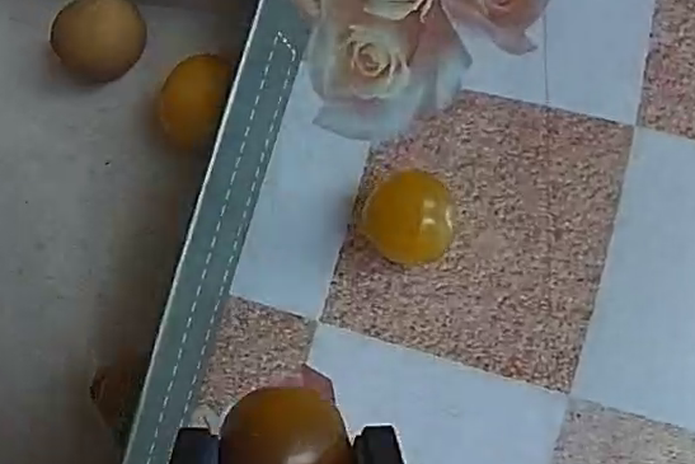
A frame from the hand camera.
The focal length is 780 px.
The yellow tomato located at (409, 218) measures 2.4 centimeters across.
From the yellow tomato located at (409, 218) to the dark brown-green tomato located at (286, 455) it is 7.6 centimeters.
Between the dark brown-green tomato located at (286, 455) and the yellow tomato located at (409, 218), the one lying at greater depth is the yellow tomato.
